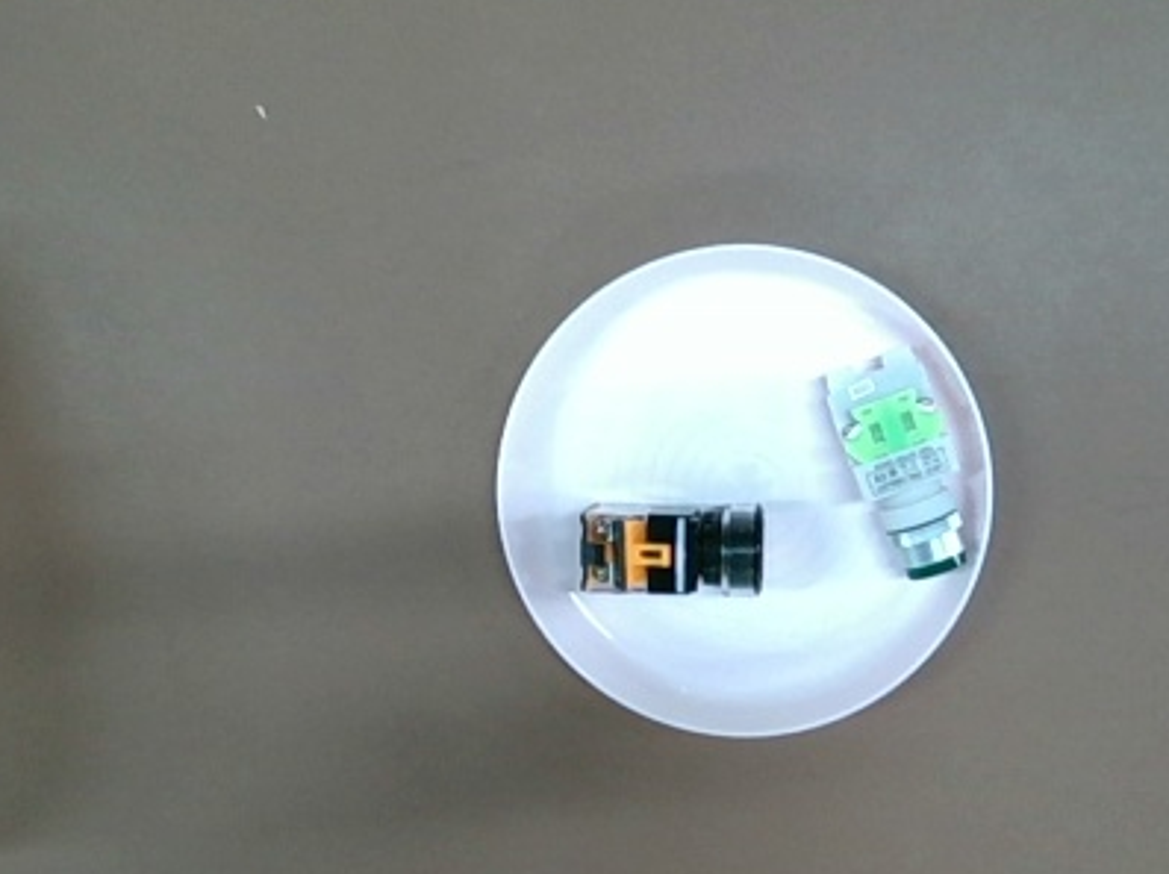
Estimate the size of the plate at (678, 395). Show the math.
True size: about 18.5 cm
Opposite edges: (744, 245), (744, 737)
Apparent size = 737 - 245 = 492 px
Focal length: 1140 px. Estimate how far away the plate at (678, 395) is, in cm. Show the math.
Distance from the camera = focal length * true size / apparent size = 1140 * 18.5 / 492 = 42.9 cm
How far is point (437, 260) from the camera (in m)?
0.435
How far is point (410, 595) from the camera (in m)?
0.453
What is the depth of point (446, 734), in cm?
46.0
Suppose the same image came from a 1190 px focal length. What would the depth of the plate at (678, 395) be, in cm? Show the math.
Distance from the camera = focal length * true size / apparent size = 1190 * 18.5 / 492 = 44.7 cm
